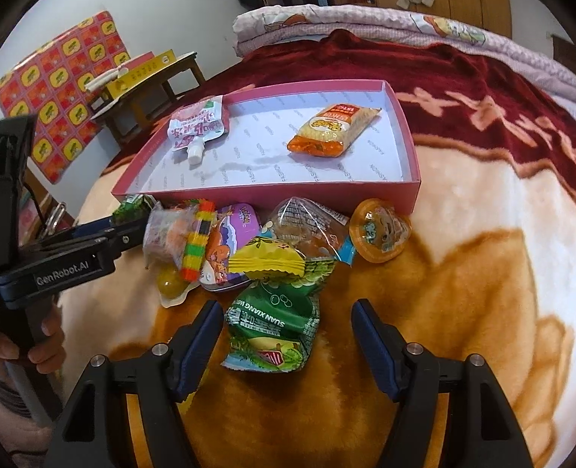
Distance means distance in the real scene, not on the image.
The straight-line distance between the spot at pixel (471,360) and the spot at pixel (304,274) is 0.08 m.
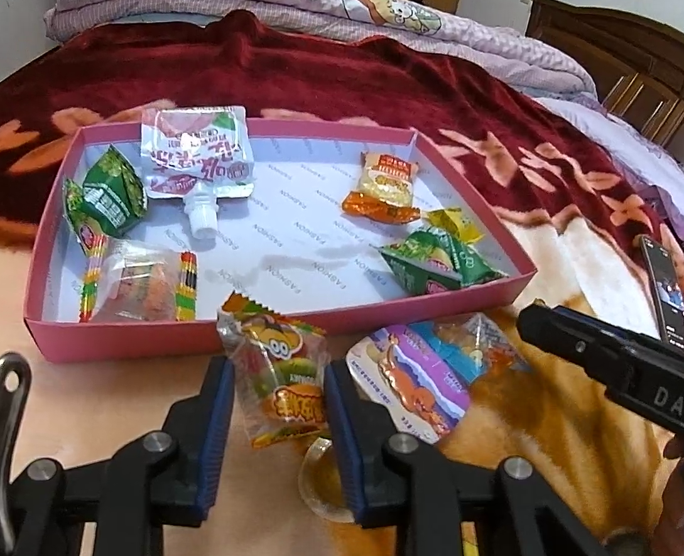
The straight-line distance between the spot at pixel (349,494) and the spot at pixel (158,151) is 0.20 m.
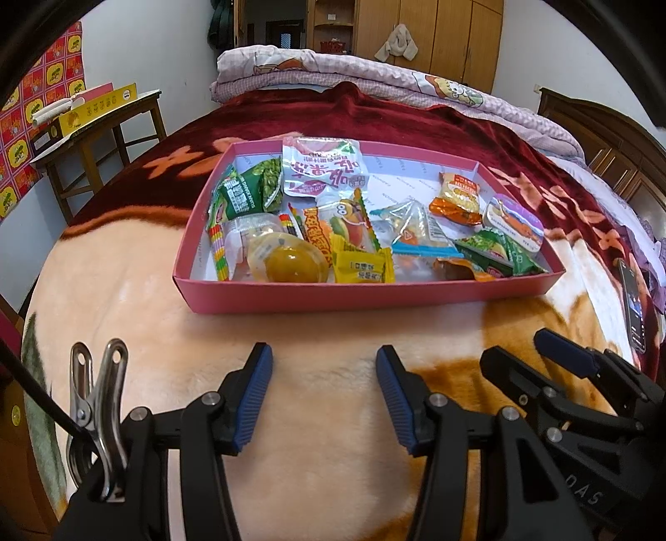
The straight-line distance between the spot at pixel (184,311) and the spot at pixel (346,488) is 0.13 m.
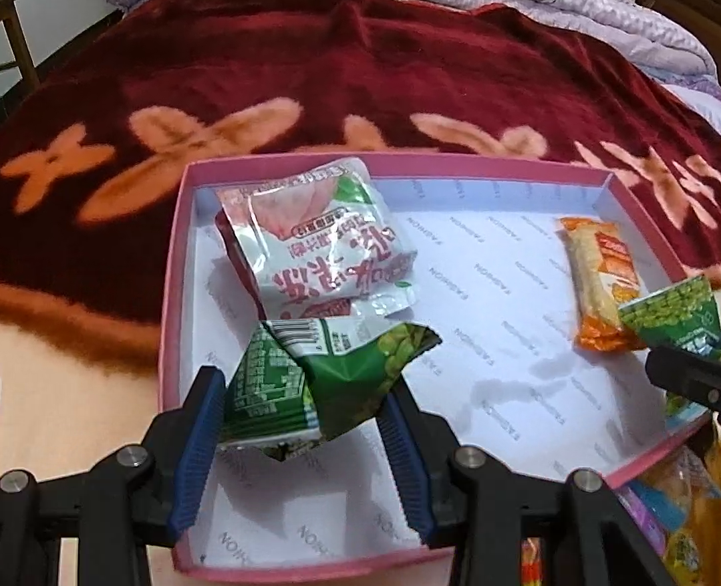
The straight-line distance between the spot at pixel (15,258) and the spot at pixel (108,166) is 0.09 m.
